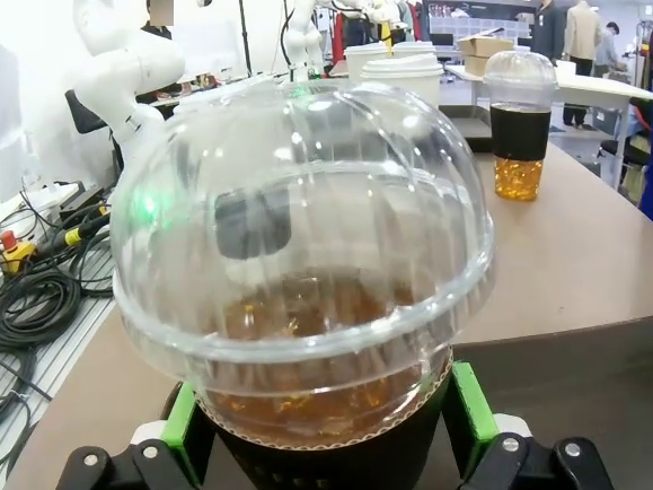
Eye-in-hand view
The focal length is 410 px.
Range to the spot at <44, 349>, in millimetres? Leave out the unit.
513

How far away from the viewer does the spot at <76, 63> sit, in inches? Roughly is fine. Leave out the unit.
101

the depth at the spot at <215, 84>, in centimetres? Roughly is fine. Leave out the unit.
233

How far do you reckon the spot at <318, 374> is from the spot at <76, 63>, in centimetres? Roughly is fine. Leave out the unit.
350

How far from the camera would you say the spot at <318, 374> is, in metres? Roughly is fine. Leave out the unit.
0.07

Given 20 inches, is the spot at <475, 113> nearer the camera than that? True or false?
False

